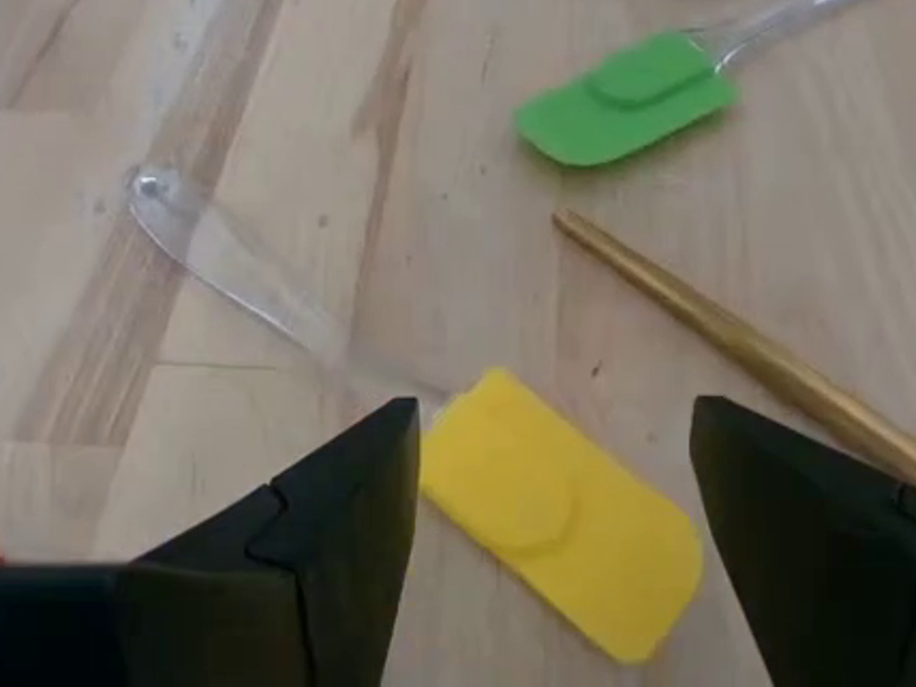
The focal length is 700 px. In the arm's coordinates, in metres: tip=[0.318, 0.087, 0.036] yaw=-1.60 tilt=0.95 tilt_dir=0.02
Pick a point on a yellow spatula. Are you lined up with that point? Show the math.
Yellow spatula: at (561, 512)
Where the gripper would land if lowered vertically: (552, 494)
Error right in the picture ≈ 0.002 m
Error up in the picture ≈ -0.004 m
Picture right, in the arm's axes = (cos(yaw), sin(yaw)) = (cos(-1.60), sin(-1.60)) = (-0.029, -1.000)
Picture up, in the arm's axes = (-sin(yaw), cos(yaw)) = (1.000, -0.029)
Move = error right * picture right + error up * picture up = 0.002 * (-0.029, -1.000) + (-0.004) * (1.000, -0.029) = (-0.004, -0.002) m
Target = tip + move = (0.318, 0.087) + (-0.004, -0.002) = (0.314, 0.085) m
Length of the move = sqrt((-0.004)^2 + (-0.002)^2) = 0.004 m
Lined up (within 0.02 m)? 0.004 < 0.02, so yes
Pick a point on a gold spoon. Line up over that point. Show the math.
Gold spoon: at (765, 379)
Where the gripper would land if lowered vertically: (552, 494)
Error right in the picture ≈ 0.048 m
Error up in the picture ≈ 0.025 m
Picture right, in the arm's axes = (cos(yaw), sin(yaw)) = (cos(-1.60), sin(-1.60)) = (-0.029, -1.000)
Picture up, in the arm's axes = (-sin(yaw), cos(yaw)) = (1.000, -0.029)
Move = error right * picture right + error up * picture up = 0.048 * (-0.029, -1.000) + 0.025 * (1.000, -0.029) = (0.024, -0.049) m
Target = tip + move = (0.318, 0.087) + (0.024, -0.049) = (0.342, 0.038) m
Length of the move = sqrt(0.024^2 + (-0.049)^2) = 0.055 m
Lined up already (within 0.02 m)? 0.055 >= 0.02, so no
